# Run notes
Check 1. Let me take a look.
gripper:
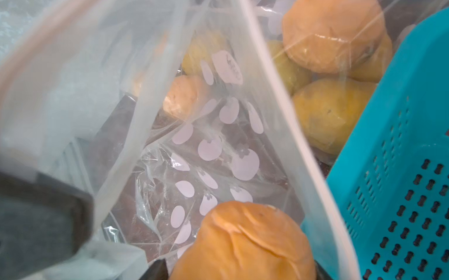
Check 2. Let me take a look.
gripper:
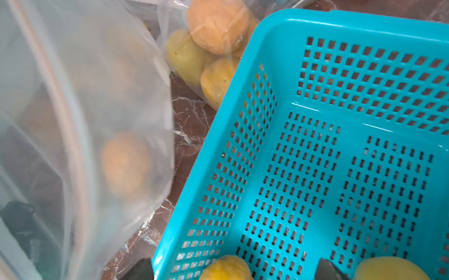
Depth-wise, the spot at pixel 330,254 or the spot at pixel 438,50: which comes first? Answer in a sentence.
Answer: It looks like the spot at pixel 438,50 is nearer.
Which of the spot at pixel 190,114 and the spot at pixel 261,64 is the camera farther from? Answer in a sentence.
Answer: The more distant is the spot at pixel 190,114.
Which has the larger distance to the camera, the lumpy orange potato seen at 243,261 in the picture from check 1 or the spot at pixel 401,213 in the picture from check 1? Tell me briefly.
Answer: The spot at pixel 401,213 in the picture from check 1.
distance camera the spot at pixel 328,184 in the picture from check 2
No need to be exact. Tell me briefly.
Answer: Around 23 cm.
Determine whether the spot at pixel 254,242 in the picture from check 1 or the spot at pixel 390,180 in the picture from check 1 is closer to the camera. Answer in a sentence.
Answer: The nearer one is the spot at pixel 254,242 in the picture from check 1.
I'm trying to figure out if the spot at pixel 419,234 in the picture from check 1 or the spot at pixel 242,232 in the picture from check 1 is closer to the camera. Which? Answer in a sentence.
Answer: The spot at pixel 242,232 in the picture from check 1 sits closer.
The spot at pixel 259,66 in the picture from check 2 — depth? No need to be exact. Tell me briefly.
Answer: 21 cm or so.
